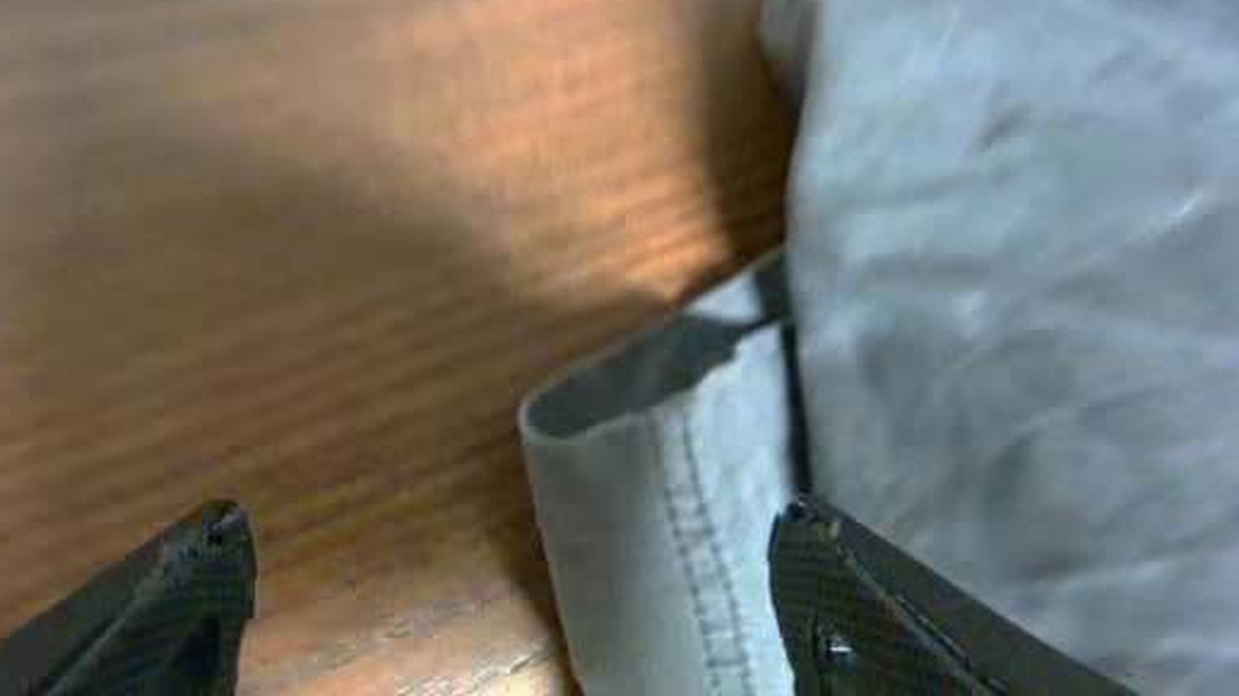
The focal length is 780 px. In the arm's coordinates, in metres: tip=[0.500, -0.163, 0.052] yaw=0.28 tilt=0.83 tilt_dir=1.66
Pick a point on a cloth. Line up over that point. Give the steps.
Cloth: pixel (1021, 25)
Going straight down, the gripper lands at: (450, 543)
Offset right in the image ≈ 0.093 m
Offset up in the image ≈ 0.088 m
Image right, in the arm's axes = (cos(yaw), sin(yaw)) = (cos(0.28), sin(0.28)) = (0.961, 0.276)
Image up, in the arm's axes = (-sin(yaw), cos(yaw)) = (-0.276, 0.961)
Move = offset right · image right + offset up · image up = 0.093 · (0.961, 0.276) + 0.088 · (-0.276, 0.961) = (0.065, 0.110) m
Target = tip + move = (0.500, -0.163) + (0.065, 0.110) = (0.565, -0.053) m
Length of the move = √(0.065² + 0.110²) = 0.128 m
Already lined up (within 0.02 m)? 0.128 ≥ 0.02, so no
